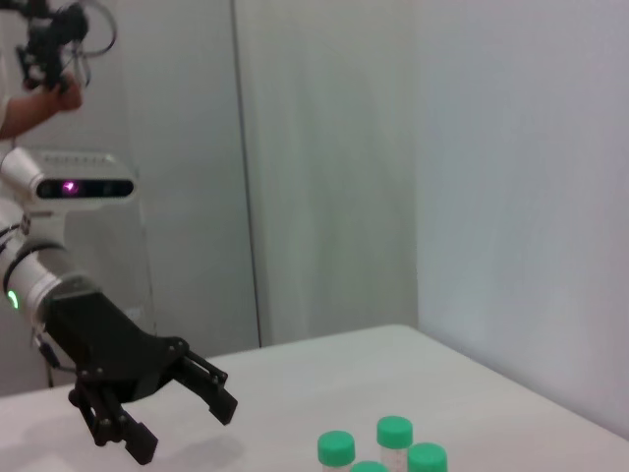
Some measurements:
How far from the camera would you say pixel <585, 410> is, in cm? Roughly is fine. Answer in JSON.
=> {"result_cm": 63}
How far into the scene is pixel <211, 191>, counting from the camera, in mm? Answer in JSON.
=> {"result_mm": 1929}
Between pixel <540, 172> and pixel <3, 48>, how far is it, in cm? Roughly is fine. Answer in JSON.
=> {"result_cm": 152}
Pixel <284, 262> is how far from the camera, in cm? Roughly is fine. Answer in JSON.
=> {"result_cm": 173}
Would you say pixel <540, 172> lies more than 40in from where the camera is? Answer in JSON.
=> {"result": false}
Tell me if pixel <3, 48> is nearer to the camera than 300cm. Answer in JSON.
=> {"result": true}
